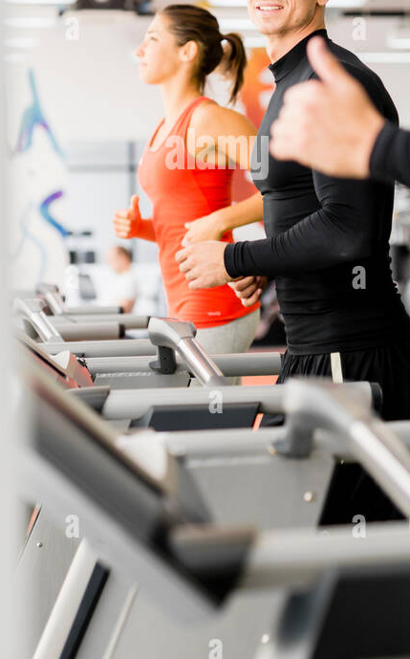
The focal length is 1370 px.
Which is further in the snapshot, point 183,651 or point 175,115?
point 175,115

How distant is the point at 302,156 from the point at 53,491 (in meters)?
0.44

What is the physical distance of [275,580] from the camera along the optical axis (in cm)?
110

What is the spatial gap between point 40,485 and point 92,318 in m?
3.62

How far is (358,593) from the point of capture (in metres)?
1.12

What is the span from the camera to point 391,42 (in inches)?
499

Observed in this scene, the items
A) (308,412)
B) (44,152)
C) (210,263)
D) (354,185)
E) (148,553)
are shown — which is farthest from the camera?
(44,152)

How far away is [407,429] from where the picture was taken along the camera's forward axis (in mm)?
1672

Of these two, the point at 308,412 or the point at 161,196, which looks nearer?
the point at 308,412

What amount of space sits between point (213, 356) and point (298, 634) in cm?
173

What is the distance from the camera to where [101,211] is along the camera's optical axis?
14.0m

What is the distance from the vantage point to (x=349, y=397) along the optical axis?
1.45m

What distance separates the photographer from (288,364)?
2534 millimetres

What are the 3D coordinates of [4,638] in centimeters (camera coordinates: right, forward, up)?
(-12, 82, -18)

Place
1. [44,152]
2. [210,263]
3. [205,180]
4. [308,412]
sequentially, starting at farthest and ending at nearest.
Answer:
[44,152], [205,180], [210,263], [308,412]

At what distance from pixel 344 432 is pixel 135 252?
12.6 m

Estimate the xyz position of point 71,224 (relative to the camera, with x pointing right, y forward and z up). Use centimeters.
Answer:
(-136, 1384, 106)

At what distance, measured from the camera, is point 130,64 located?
45.7 feet

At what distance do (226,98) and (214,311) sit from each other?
1.69ft

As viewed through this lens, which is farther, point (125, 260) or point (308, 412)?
point (125, 260)

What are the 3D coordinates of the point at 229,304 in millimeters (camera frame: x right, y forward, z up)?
(61, 3345, 61)

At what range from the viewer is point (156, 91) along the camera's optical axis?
13.3 metres

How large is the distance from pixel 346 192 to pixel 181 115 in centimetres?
101
